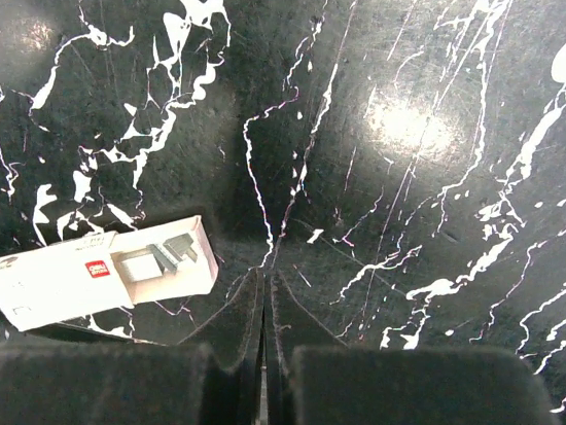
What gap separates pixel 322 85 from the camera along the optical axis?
14.0 cm

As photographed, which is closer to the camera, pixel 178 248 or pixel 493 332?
pixel 178 248

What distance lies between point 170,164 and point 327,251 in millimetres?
75

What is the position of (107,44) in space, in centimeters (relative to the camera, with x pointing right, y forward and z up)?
(-6.0, 13.6, 5.7)

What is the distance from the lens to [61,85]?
0.471 ft

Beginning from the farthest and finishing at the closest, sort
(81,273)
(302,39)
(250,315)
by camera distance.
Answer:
1. (81,273)
2. (302,39)
3. (250,315)

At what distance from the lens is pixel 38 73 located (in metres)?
0.142

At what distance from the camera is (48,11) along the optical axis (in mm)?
131

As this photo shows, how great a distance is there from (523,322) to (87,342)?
0.732ft

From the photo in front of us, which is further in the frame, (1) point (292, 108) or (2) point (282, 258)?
(2) point (282, 258)

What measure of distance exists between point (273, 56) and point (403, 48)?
43 millimetres

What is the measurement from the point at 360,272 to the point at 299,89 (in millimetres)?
85

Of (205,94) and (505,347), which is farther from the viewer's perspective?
(505,347)

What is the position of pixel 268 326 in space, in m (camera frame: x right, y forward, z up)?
(-0.003, 0.090, -0.026)

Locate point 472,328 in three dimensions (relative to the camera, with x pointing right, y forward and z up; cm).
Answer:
(9.1, 19.4, -5.6)

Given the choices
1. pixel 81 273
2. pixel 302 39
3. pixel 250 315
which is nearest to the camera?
pixel 250 315

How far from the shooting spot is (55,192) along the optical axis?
0.547ft

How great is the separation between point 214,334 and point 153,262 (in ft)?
0.297

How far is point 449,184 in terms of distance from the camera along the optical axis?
0.157 m

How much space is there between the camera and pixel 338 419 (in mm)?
30

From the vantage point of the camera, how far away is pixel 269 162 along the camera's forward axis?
6.12 inches

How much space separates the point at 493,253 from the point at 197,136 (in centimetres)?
13.1

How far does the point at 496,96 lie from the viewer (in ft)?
0.457
